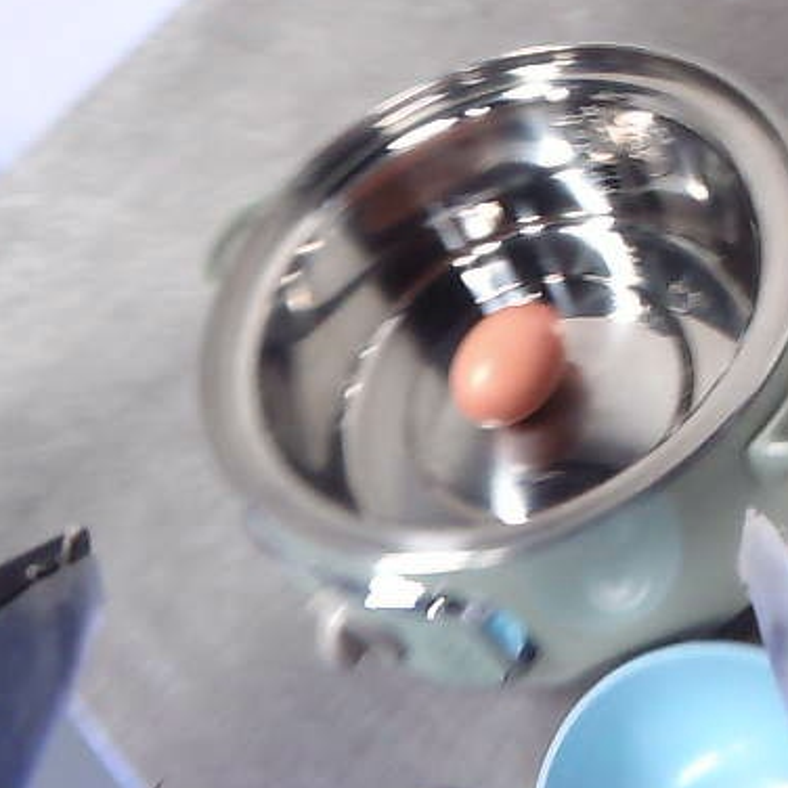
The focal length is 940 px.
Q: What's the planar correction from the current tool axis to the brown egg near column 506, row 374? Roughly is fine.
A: Right 3 centimetres, down 7 centimetres.
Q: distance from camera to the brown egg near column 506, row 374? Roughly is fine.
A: 38 centimetres.
